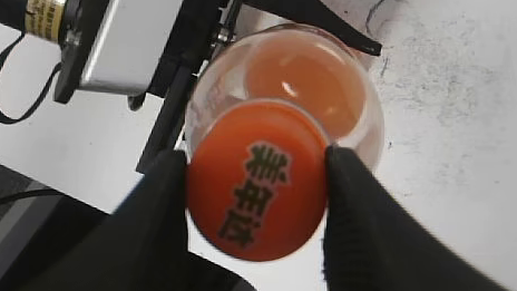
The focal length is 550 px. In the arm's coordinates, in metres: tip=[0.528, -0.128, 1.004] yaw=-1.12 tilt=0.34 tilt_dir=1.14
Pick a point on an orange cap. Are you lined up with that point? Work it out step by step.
Orange cap: at (257, 195)
Spot straight below the gripper: (258, 194)
Error right in the picture ≈ 0.003 m
Error up in the picture ≈ 0.004 m
Picture right, in the arm's axes = (cos(yaw), sin(yaw)) = (cos(-1.12), sin(-1.12)) = (0.436, -0.900)
Picture up, in the arm's axes = (-sin(yaw), cos(yaw)) = (0.900, 0.436)
Move = error right × picture right + error up × picture up = 0.003 × (0.436, -0.900) + 0.004 × (0.900, 0.436) = (0.005, -0.001) m
Target = tip + move = (0.528, -0.128) + (0.005, -0.001) = (0.533, -0.129) m
Length of the move = √(0.005² + (-0.001)²) = 0.005 m
Lined up (within 0.02 m)? 0.005 < 0.02, so yes
